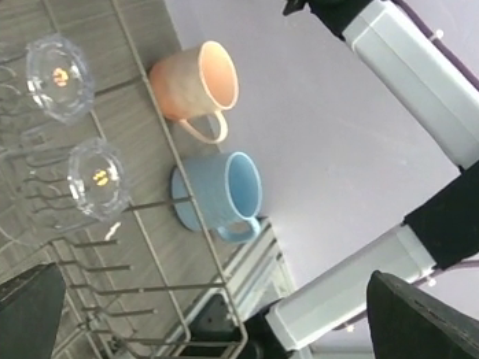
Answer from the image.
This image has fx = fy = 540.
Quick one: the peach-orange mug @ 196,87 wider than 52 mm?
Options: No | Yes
Yes
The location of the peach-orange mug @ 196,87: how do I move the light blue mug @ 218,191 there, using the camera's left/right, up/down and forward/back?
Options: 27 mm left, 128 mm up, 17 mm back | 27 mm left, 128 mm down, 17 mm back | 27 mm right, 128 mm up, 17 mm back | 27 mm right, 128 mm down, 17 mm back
27 mm left, 128 mm up, 17 mm back
